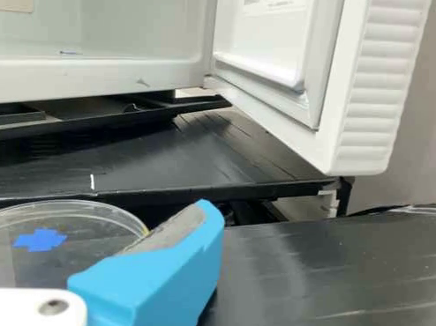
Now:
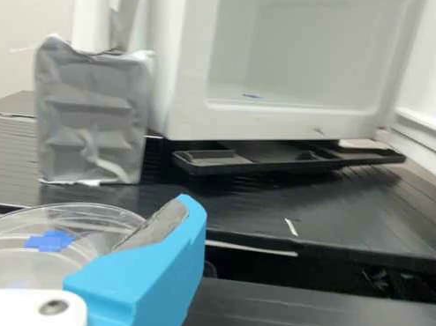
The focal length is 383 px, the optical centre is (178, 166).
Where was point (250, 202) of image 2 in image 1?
[57, 164]
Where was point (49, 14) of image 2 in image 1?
out of view
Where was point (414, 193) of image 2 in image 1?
[234, 132]
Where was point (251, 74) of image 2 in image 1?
[87, 34]
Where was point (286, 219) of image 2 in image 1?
[91, 175]
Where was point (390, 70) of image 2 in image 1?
[205, 16]
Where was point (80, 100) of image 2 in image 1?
out of view
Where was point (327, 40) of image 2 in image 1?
out of view
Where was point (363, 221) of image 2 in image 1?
[175, 164]
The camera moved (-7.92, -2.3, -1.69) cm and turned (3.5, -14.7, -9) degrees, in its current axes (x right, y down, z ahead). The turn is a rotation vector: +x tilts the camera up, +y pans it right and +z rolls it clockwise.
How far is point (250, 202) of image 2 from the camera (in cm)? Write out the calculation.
In image 1: (57, 164)
Lens distortion: small
With the camera's turn undone = (57, 164) rotated by (-3.5, 14.7, 9) degrees = (159, 176)
Parallax in x = 159 - 250 = -91 px
Pixels from centre = 159 - 178 = -19 px
Depth = (focal length * move right - pixels from centre * move ahead) / parallax = (383 * (-7.92) - (-19) * (-1.69)) / (-91) = (-3033.36 - 32.11) / (-91) = -3065.47 / (-91) = 33.7 cm
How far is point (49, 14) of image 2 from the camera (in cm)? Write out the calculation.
In image 1: out of view, so can't triangulate
Depth: about 114.3 cm
